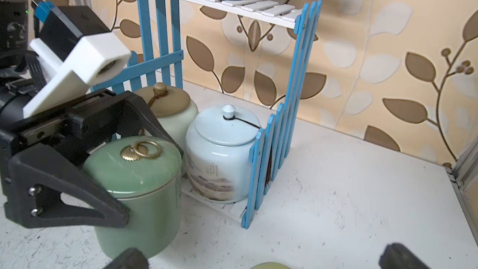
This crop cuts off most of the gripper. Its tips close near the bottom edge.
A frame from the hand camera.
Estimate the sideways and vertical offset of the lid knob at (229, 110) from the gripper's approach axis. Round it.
Left by 5 centimeters, down by 5 centimeters.

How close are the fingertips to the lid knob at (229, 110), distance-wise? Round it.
27 centimeters.

